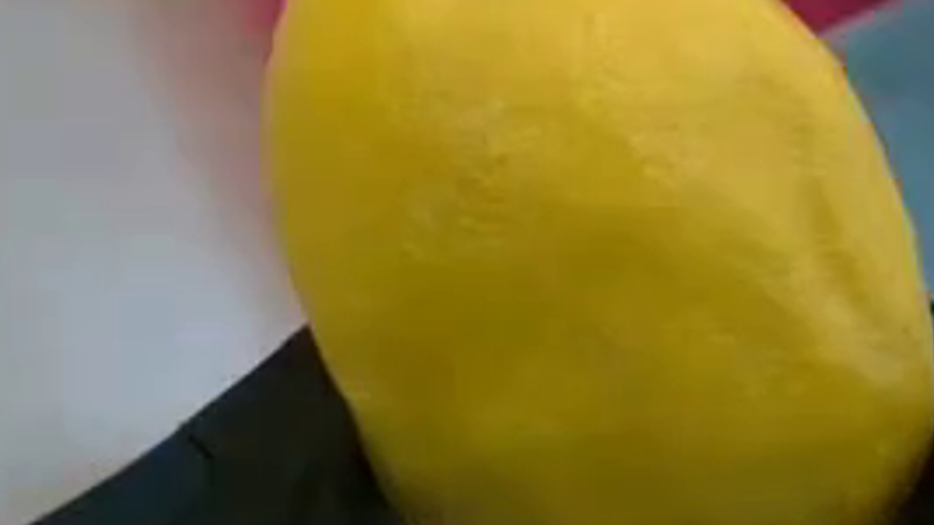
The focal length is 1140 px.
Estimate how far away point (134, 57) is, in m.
0.255
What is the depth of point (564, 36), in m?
0.077
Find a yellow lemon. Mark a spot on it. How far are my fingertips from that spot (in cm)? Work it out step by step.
Where the fingertips would meet: pixel (637, 337), depth ~ 10.9 cm
Yellow lemon: pixel (599, 239), depth ~ 7.7 cm
Ahead = object depth - fingertip depth = 7.7 - 10.9 = -3.2 cm
Right of the fingertips ~ -0.6 cm
Down from the fingertips ~ -1.2 cm
Total distance = sqrt(ahead**2 + right**2 + down**2) = sqrt((-3.2)**2 + (-0.6)**2 + (-1.2)**2) = 3.5 cm
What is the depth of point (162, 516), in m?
0.064
